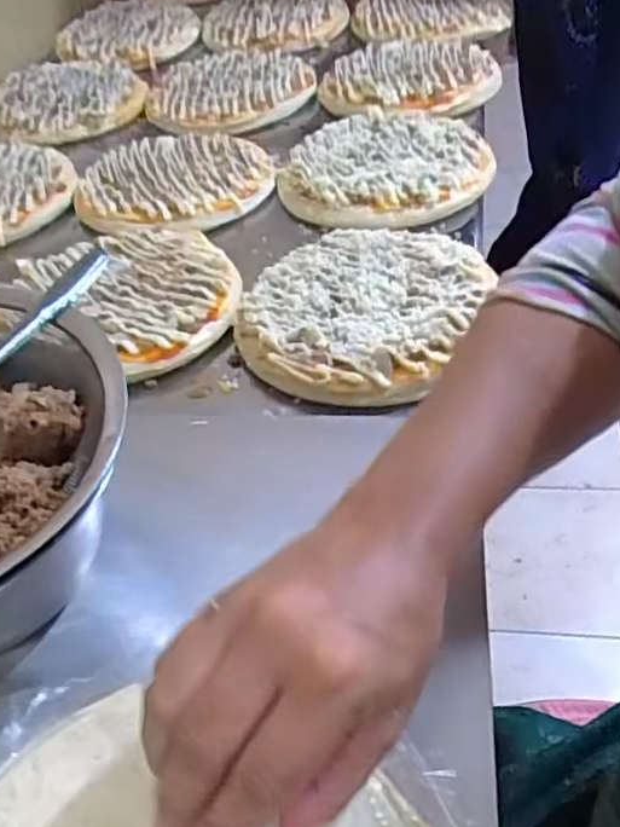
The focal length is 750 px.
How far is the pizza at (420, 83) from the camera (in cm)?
83.2
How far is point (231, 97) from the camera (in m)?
0.861
